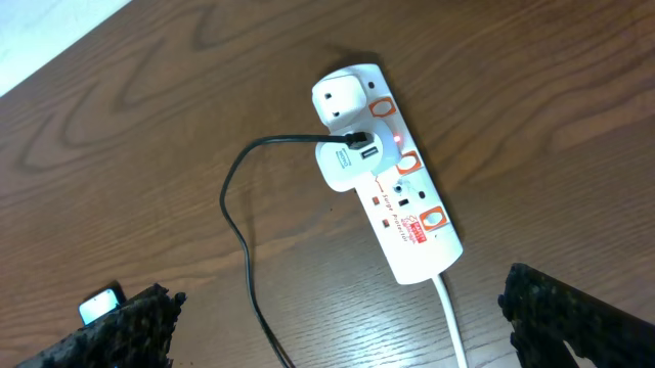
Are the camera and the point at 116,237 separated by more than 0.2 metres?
yes
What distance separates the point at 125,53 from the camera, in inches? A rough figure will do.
It's 16 inches away.
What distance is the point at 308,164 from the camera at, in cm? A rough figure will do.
Depth: 35 centimetres.
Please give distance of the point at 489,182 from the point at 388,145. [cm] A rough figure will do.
Close to 11 centimetres.
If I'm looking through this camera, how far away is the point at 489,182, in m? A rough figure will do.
I'd estimate 0.30 metres.
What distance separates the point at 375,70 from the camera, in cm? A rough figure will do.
Somewhere near 30 centimetres.
